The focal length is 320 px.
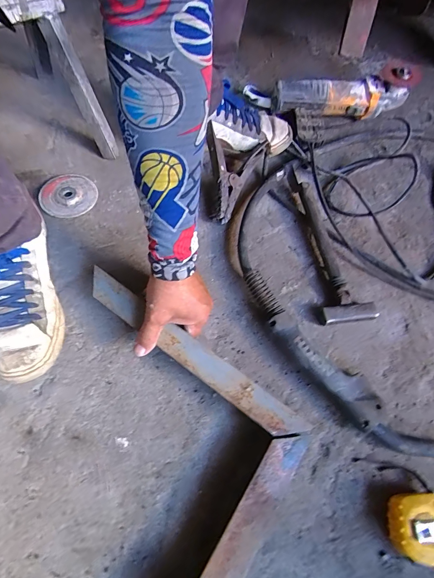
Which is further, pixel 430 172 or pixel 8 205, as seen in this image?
pixel 430 172

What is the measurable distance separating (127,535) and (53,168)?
1.913 ft

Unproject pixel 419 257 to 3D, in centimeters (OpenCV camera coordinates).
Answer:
(35.2, -5.4, 56.3)

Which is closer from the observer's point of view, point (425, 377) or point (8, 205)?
point (8, 205)

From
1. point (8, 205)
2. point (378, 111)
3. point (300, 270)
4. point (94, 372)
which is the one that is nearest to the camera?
point (8, 205)

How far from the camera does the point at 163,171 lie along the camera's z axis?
31.1 centimetres

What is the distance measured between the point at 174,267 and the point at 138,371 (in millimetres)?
164

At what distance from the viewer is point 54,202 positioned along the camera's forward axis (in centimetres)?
55.1

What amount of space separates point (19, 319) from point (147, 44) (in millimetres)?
333

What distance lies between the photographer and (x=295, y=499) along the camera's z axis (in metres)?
0.371

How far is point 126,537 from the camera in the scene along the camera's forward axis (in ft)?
1.147

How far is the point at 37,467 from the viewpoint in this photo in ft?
1.234

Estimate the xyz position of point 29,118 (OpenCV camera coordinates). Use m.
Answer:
(-0.370, -0.334, 0.652)

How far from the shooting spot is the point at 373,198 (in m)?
0.629

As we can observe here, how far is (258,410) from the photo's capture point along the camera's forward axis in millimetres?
383

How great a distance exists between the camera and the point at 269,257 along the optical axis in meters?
0.535

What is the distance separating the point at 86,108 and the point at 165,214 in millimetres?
364

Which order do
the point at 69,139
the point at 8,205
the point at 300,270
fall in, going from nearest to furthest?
1. the point at 8,205
2. the point at 300,270
3. the point at 69,139

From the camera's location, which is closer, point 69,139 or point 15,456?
point 15,456

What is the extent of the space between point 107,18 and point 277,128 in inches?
16.99

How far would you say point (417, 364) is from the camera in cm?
45.5

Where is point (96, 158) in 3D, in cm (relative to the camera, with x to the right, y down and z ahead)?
(-22.5, -24.2, 61.3)

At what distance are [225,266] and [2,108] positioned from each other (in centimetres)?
56.2
